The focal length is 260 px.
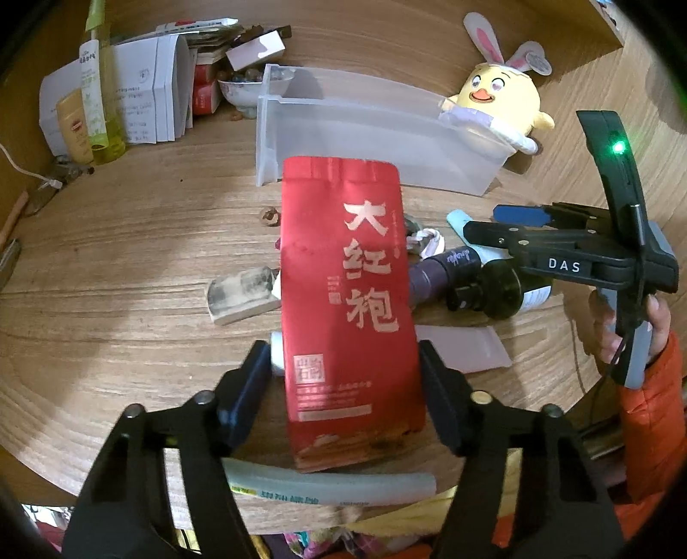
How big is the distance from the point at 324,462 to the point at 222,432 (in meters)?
0.05

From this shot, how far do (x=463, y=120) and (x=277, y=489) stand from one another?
45.2cm

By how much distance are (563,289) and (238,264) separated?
0.31 metres

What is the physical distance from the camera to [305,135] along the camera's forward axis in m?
0.18

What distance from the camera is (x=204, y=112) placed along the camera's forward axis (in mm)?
254

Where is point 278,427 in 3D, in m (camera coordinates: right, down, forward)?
(-0.030, 0.068, 0.105)

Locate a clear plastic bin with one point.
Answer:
(378,133)

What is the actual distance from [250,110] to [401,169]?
0.22 meters

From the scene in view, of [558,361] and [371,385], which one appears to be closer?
[371,385]

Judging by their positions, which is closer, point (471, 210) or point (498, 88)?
point (471, 210)

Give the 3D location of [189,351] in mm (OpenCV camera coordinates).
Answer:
(-79, 38, 115)

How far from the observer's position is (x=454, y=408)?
7.0cm

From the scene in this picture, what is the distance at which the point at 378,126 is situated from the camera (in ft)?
0.59

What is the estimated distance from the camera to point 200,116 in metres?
0.28

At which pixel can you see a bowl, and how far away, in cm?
(241, 93), 25.3 cm

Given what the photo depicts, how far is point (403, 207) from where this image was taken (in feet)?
0.73

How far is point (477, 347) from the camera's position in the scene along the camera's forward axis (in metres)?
0.14

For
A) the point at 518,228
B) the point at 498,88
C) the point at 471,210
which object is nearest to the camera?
the point at 518,228

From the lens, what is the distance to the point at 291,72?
0.24 m

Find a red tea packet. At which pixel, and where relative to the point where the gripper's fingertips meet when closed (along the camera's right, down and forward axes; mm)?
(346, 297), offset (1, -27, -27)
